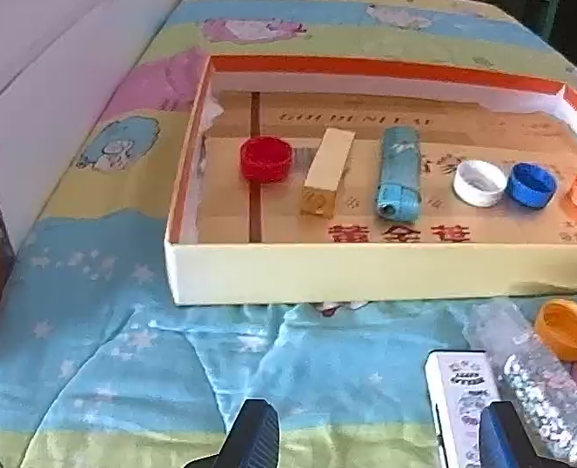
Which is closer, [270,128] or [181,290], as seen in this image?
[181,290]

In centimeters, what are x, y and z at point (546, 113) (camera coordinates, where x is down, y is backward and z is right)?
(-10.8, -41.7, 21.8)

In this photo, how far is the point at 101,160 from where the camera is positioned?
0.323 metres

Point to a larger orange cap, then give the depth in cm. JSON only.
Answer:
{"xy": [568, 330], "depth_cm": 22.4}

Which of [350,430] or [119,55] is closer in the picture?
[350,430]

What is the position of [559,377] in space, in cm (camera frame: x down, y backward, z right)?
(5.5, -18.2, 10.3)

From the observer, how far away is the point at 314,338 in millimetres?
218

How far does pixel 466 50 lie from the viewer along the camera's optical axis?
55.8 centimetres

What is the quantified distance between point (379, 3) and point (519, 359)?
63.8cm

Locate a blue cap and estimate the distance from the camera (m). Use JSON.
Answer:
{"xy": [533, 185], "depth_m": 0.313}

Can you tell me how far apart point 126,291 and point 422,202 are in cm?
16.8

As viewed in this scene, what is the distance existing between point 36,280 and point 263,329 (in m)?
0.115

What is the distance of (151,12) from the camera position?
56.4cm

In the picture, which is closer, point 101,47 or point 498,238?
point 498,238

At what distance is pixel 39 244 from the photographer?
0.259 meters

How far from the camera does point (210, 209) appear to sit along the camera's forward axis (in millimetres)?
287

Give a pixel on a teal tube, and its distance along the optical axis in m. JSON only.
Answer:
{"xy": [396, 181], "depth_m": 0.291}

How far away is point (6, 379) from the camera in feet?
0.639

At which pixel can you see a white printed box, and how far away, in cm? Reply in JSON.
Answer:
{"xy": [463, 439], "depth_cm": 17.1}

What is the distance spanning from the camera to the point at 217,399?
194 mm

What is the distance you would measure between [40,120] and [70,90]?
53mm

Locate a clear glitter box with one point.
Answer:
(545, 392)

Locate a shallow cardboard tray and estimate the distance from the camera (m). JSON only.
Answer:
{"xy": [358, 275], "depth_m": 0.227}
